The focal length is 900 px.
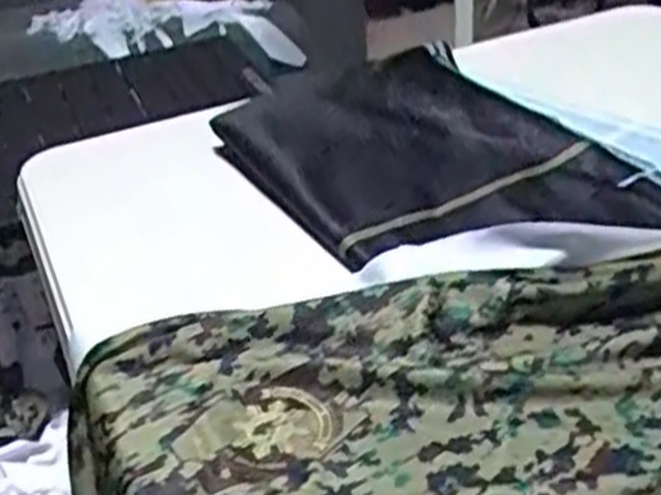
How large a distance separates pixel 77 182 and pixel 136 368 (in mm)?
371

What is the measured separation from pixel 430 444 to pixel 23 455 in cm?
110.3

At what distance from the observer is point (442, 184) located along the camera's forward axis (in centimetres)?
58.4

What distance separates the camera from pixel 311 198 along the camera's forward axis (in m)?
0.539

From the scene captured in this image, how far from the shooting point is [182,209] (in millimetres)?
924

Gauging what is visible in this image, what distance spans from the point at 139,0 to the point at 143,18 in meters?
0.080

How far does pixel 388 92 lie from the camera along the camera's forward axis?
657 millimetres

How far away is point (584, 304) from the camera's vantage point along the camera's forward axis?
468mm

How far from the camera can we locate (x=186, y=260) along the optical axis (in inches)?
39.33

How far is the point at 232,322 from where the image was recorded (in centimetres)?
46.0

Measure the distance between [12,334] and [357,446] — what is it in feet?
5.042

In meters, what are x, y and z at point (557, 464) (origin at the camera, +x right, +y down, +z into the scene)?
(0.097, 0.093, 0.386)

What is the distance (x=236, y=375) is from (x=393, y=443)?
88 mm

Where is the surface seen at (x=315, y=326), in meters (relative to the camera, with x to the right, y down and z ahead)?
(-0.008, 0.040, 0.460)

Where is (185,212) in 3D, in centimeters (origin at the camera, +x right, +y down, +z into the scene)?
(-15.0, -3.7, 93.1)

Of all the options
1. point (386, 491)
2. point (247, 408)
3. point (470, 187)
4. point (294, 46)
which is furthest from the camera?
point (294, 46)

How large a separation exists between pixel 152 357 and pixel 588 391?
21.1 centimetres

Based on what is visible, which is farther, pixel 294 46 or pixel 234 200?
pixel 294 46

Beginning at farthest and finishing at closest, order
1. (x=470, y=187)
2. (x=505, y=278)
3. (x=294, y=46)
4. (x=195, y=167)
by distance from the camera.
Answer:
(x=294, y=46), (x=195, y=167), (x=470, y=187), (x=505, y=278)

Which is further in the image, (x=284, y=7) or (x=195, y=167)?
(x=284, y=7)

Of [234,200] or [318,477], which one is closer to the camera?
[318,477]

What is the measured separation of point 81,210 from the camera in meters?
0.832

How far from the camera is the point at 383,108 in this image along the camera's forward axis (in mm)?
636
